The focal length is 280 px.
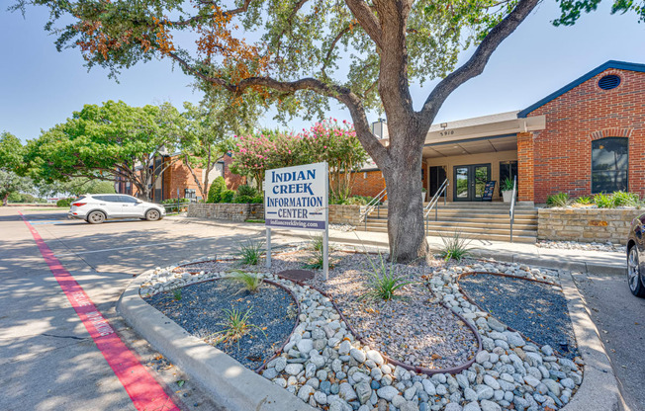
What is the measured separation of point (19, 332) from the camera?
9.85ft

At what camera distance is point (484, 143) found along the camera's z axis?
490 inches

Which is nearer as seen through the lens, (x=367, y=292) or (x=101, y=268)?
(x=367, y=292)

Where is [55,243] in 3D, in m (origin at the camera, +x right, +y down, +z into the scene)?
(-8.05, 1.15, 8.50)

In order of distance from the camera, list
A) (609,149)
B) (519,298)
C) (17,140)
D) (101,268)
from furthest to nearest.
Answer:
(17,140)
(609,149)
(101,268)
(519,298)

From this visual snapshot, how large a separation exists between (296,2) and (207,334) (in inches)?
316

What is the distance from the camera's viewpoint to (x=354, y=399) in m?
1.89

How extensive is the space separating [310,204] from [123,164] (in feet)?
77.2

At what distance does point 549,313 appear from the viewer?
10.0 ft

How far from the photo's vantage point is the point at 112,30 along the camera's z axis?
582 cm

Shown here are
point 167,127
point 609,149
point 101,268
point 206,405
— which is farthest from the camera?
point 167,127

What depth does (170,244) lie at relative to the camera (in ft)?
27.3

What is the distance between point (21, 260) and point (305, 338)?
7.57 metres

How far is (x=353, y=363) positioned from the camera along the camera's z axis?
2178mm

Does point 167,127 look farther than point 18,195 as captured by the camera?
No

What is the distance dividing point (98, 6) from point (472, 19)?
319 inches

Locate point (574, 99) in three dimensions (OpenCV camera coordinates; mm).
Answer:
(9507, -4016, 10633)

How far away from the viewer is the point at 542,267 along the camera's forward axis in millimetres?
5242

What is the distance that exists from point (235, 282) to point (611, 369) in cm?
385

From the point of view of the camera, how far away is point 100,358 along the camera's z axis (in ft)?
8.32

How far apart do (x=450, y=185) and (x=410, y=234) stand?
12943 mm

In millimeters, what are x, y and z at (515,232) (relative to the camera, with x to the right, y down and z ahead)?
(5694, 801, 8289)

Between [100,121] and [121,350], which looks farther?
[100,121]
